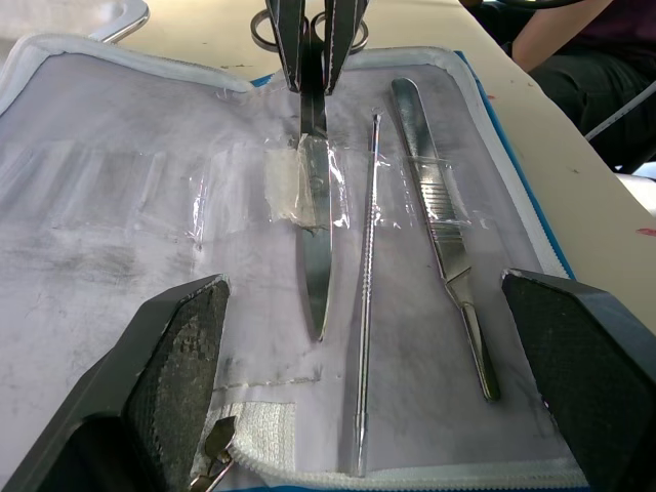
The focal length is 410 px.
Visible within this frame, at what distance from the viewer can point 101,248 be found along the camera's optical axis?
10.4 centimetres

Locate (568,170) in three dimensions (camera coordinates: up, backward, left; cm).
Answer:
(2.6, -13.8, -8.3)

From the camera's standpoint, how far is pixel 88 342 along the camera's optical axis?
3.46 inches

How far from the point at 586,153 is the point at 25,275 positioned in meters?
0.18

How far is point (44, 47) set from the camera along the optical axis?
0.563 ft

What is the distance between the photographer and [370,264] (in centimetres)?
10.5

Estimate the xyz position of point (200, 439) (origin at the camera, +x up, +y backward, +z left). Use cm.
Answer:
(-3.7, -7.7, 2.5)

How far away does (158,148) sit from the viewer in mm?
134

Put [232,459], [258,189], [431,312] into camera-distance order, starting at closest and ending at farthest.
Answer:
1. [232,459]
2. [431,312]
3. [258,189]

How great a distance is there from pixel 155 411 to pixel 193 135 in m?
0.10

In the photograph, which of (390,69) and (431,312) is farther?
(390,69)

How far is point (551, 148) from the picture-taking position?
14.7 centimetres

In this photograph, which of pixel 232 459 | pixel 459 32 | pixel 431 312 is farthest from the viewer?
pixel 459 32

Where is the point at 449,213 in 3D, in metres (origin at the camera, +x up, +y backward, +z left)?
(0.009, -0.115, -0.035)

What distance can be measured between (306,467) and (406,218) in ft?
0.22

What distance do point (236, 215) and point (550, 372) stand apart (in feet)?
0.28

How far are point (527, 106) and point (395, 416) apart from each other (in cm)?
14.7

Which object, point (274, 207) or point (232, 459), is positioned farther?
point (274, 207)

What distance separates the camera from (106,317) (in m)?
0.09

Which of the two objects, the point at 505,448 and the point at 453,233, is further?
the point at 453,233

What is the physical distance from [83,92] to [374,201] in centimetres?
12.4

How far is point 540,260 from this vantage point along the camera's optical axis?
4.14 inches

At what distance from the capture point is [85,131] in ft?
0.45
